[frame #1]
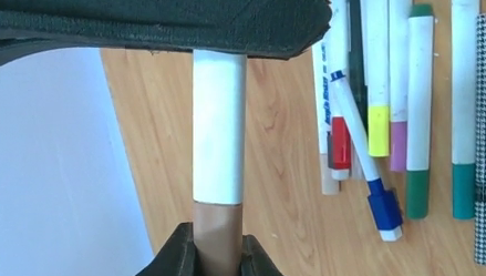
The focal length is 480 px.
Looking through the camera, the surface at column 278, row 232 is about 41.4cm away.
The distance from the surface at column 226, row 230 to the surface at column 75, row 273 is 59.0cm.
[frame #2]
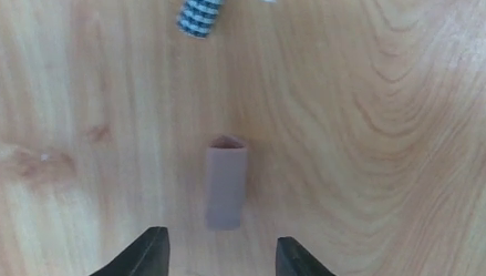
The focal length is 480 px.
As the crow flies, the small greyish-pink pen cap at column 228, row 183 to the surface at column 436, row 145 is 6.3cm.
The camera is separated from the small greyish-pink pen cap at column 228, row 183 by 15.4cm.
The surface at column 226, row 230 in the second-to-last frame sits 11.3cm from the camera.
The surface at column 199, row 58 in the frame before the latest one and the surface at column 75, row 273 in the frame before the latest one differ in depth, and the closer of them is the surface at column 199, row 58 in the frame before the latest one.
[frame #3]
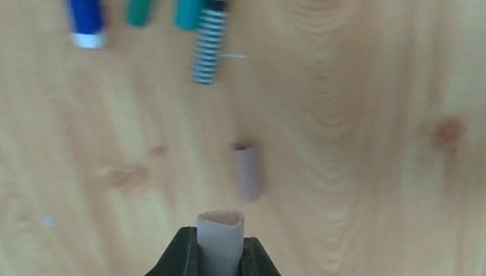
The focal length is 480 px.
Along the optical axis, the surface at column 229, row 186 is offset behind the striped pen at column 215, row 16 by 4.2cm.
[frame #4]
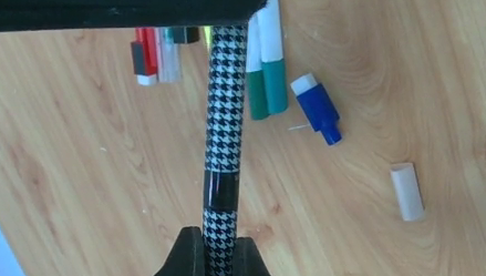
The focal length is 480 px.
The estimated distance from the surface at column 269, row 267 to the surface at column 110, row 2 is 28.6cm.
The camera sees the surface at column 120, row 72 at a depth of 36.8cm.
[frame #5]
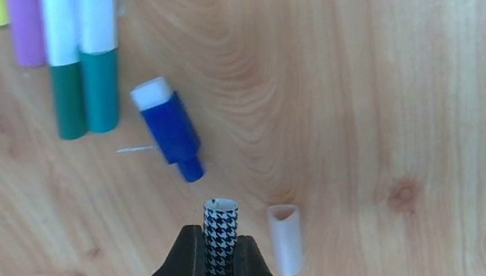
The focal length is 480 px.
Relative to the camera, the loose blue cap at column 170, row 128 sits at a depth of 17.4cm.
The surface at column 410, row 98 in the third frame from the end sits 20.7cm from the camera.
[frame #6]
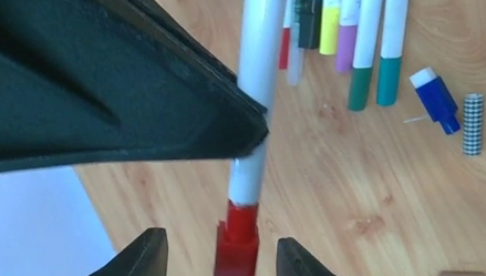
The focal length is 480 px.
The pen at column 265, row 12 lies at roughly 11.1cm from the camera.
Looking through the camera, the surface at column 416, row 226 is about 33.4cm away.
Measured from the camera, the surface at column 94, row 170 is 62.0cm away.
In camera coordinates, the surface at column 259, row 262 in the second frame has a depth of 17.1cm.
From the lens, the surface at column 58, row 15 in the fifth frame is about 16.2cm away.
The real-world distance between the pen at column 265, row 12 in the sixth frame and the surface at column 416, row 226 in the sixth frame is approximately 26.7cm.
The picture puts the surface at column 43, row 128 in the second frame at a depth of 16.7cm.
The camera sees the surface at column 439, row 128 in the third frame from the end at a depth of 24.7cm.
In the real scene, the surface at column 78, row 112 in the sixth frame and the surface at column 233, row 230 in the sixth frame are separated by 5.1cm, point to point.
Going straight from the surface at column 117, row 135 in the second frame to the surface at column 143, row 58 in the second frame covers 2.9cm.
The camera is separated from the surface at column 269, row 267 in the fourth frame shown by 34.8cm.
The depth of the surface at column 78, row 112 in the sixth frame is 11.1cm.
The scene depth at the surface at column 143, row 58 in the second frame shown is 14.9cm.
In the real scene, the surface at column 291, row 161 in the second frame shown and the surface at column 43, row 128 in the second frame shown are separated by 8.8cm, point to point.
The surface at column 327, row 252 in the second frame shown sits 16.3cm from the camera.
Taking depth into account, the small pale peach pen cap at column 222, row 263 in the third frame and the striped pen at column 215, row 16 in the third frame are 12.4cm apart.
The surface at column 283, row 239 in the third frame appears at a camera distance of 25.7cm.
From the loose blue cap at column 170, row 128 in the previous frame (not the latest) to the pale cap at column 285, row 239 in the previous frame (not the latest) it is 6.5cm.
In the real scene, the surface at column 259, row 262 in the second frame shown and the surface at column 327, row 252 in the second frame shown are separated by 2.5cm, point to point.
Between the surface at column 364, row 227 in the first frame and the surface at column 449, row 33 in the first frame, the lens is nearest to the surface at column 449, row 33 in the first frame.
